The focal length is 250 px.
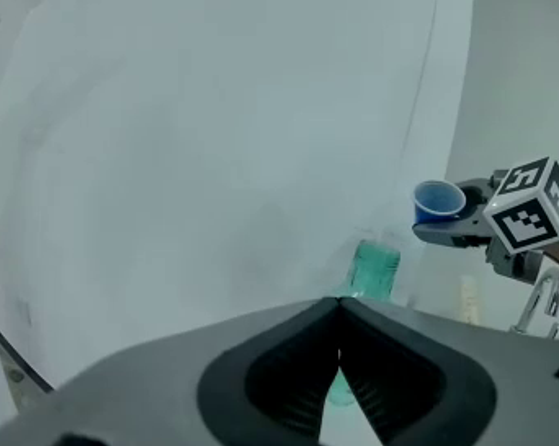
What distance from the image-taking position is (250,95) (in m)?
0.453

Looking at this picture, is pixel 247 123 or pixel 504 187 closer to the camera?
pixel 504 187

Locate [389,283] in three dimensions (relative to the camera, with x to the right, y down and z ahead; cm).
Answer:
(14.9, 8.9, 32.2)

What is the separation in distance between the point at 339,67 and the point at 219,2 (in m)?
0.336

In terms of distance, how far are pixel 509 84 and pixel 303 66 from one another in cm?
60.6

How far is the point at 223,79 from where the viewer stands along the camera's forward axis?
18.11 inches

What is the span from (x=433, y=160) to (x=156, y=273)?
62.7 cm

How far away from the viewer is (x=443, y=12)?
1.126 feet

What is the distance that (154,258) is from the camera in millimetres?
539

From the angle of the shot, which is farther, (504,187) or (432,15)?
(432,15)

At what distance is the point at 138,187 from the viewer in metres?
0.526

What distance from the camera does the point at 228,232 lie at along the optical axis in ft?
1.629

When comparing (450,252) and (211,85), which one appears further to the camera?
(450,252)

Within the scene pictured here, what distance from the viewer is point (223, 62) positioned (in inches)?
17.95

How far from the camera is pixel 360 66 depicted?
0.403 meters

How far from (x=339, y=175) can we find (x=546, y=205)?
0.335m

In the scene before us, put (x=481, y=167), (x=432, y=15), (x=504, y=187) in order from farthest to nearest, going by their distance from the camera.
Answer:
1. (x=481, y=167)
2. (x=432, y=15)
3. (x=504, y=187)

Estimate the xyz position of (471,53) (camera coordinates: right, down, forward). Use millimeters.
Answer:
(521, -466, 445)

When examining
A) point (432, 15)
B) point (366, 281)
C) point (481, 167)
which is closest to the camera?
point (366, 281)

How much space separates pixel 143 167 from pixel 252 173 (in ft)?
0.832

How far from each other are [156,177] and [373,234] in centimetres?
46.1

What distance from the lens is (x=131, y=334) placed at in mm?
585

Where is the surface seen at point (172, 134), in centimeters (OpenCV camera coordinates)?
(-23.1, -17.7, 49.5)
